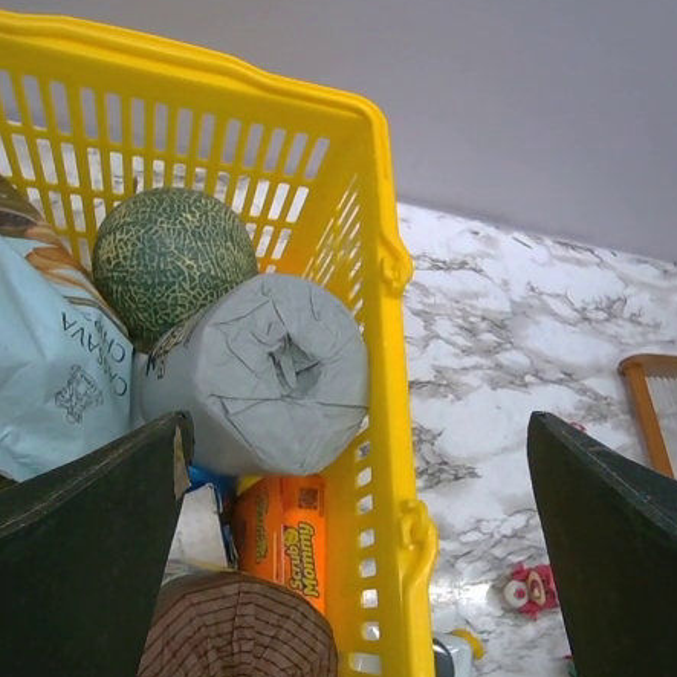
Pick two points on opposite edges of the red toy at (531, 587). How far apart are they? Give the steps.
True span ≈ 4.3 cm
Opposite edges: (531, 567), (531, 616)
Span in the image = 616 − 567 = 49 px
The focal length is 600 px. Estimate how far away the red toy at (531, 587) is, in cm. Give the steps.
Depth = focal length × true span ÷ span in the image = 600 × 4.3 ÷ 49 = 52.7 cm
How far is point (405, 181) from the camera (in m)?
0.70
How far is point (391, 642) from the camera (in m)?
0.28
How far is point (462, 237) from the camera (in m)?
0.73
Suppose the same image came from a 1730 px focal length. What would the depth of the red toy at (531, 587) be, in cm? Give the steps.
Depth = focal length × true span ÷ span in the image = 1730 × 4.3 ÷ 49 = 151.8 cm
